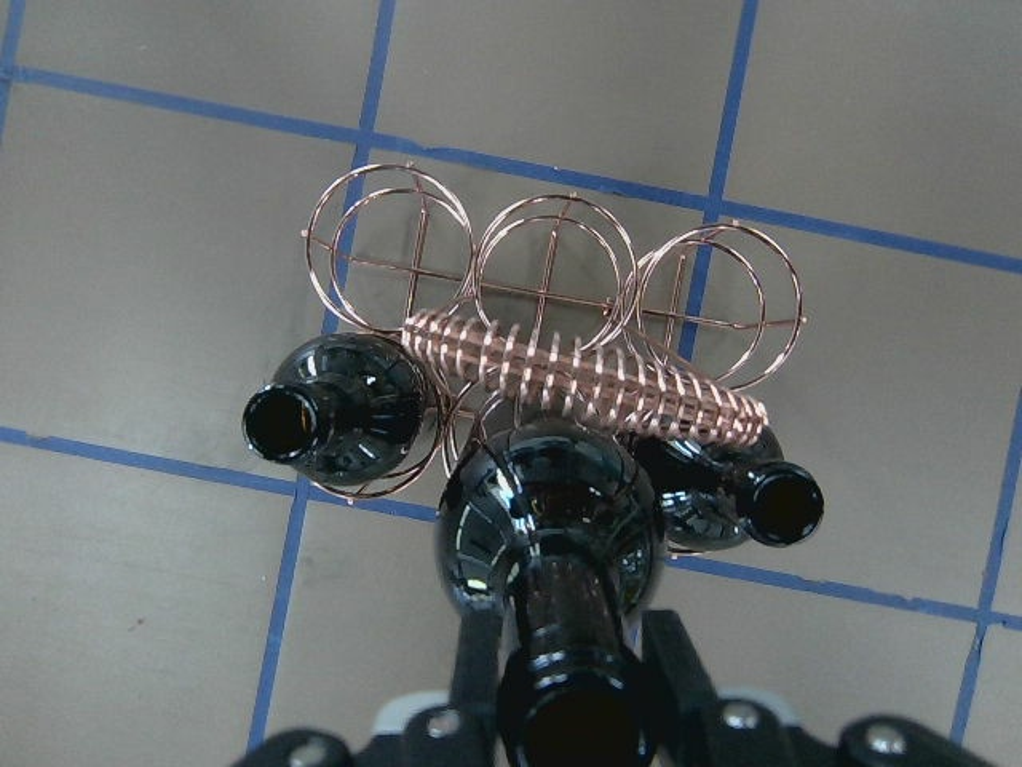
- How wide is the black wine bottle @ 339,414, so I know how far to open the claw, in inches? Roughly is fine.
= 3
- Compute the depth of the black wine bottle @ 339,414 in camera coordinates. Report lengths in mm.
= 264
